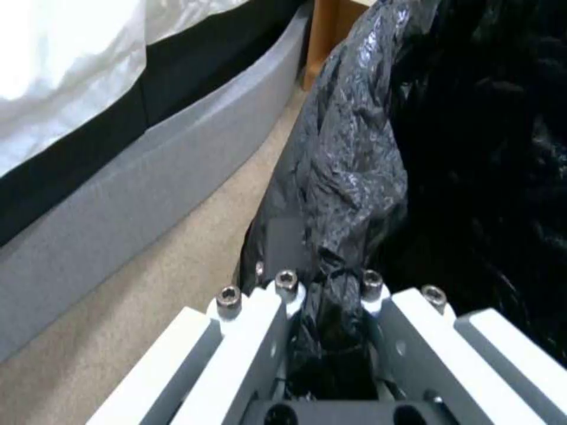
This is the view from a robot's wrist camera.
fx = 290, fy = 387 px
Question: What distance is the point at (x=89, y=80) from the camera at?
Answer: approx. 34.9 centimetres

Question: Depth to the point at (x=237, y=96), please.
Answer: approx. 69.3 centimetres

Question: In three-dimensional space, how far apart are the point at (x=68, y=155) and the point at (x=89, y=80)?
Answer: approx. 10.9 centimetres

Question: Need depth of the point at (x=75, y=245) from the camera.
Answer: approx. 47.6 centimetres

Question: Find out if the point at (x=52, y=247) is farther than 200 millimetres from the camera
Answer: yes

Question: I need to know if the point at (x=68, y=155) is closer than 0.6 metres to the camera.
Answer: yes

